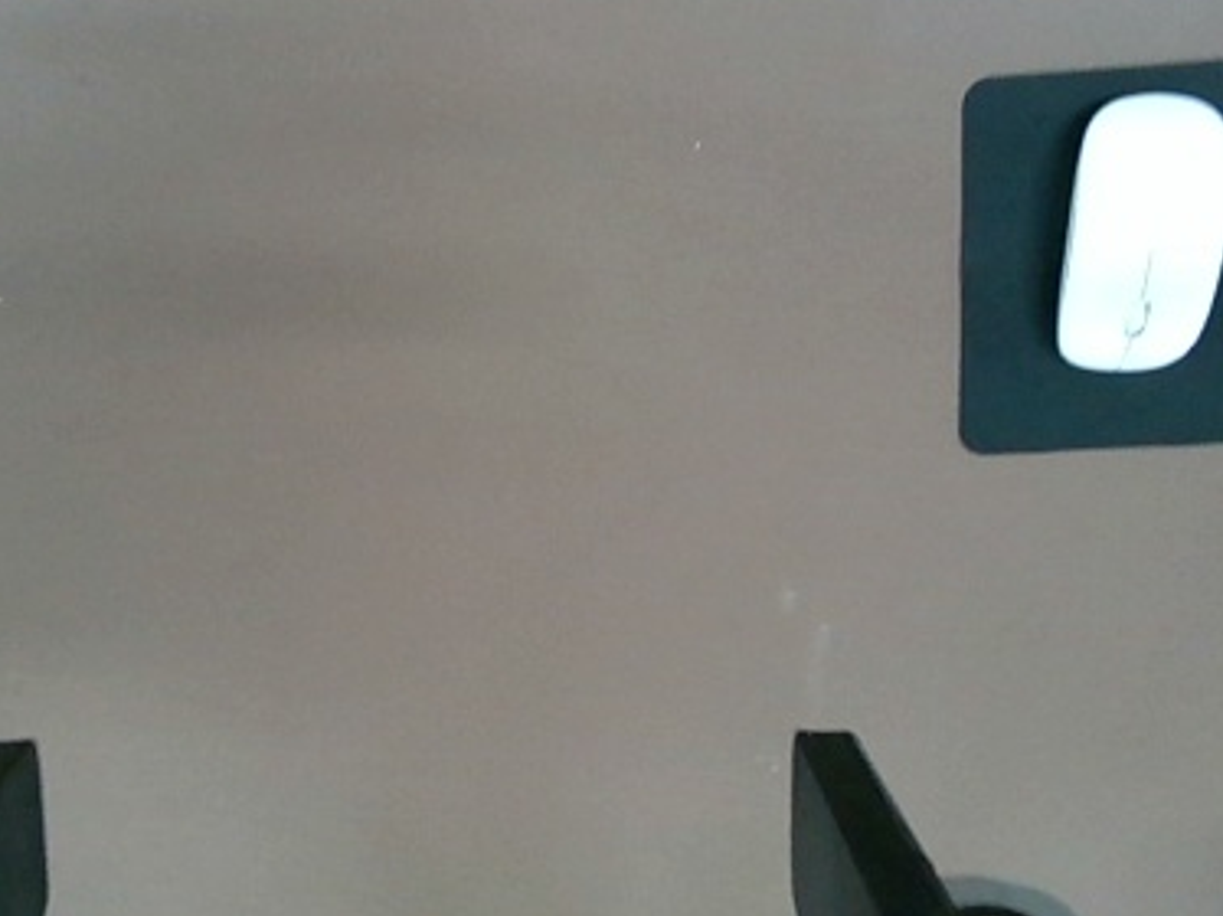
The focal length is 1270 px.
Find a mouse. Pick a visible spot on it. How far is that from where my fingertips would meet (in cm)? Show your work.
Where the fingertips would meet: pixel (424, 758), depth ≈ 16.4 cm
Mouse: pixel (1146, 233), depth ≈ 48.6 cm
Forward = object depth − fingertip depth = 48.6 − 16.4 = 32.2 cm
Right of the fingertips ≈ 25.8 cm
Down from the fingertips ≈ -8.0 cm
Straight-line distance = √(forward² + right² + down²) = √(32.2² + 25.8² + (-8.0)²) = 42.0 cm
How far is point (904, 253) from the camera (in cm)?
51.8
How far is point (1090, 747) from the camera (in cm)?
58.2
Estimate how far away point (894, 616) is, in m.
0.570
